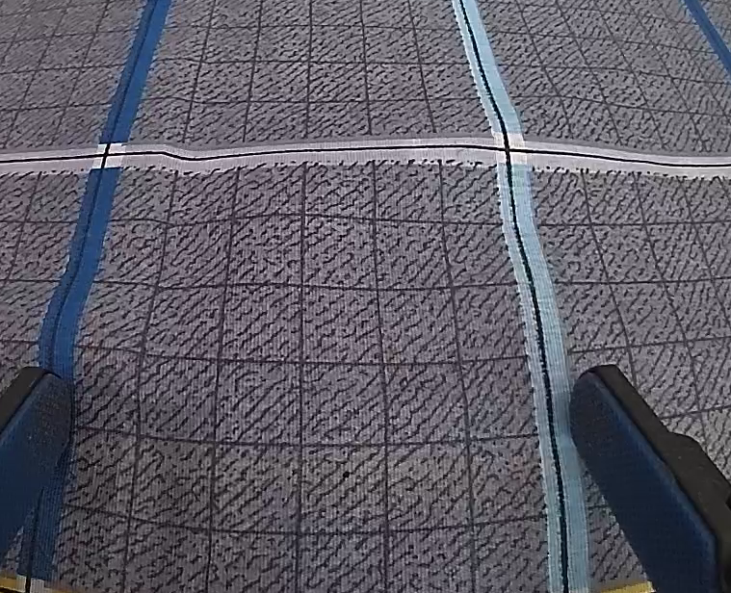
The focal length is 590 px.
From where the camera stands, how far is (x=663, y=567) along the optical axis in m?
0.074

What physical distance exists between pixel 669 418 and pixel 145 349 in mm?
114

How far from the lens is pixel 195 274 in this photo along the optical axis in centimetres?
12.7

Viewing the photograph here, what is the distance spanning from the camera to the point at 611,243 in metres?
0.138

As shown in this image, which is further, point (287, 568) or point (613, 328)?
point (613, 328)

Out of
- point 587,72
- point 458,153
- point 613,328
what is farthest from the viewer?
point 587,72

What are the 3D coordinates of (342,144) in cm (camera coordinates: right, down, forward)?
(-0.6, -3.8, 14.7)

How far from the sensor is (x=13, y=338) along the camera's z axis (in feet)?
0.383

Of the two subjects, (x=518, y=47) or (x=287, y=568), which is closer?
(x=287, y=568)

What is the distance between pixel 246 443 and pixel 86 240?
6.3 cm

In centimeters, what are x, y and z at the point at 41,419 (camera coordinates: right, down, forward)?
(-5.7, 2.4, 9.4)

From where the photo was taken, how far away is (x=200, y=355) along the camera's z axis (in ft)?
0.389

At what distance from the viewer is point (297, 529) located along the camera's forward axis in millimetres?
105

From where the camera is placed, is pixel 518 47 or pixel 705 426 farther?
pixel 518 47

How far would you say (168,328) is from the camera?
0.396ft

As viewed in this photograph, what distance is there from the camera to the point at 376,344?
123mm

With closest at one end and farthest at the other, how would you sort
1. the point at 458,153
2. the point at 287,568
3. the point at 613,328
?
the point at 287,568 < the point at 613,328 < the point at 458,153

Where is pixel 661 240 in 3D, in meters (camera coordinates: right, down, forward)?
(0.076, -0.012, 0.139)

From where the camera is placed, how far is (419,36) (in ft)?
0.560

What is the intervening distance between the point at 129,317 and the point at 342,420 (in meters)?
0.051

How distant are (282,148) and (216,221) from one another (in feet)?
0.088

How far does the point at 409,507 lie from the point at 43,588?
2.86 inches

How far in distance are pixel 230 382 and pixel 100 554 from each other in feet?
0.145
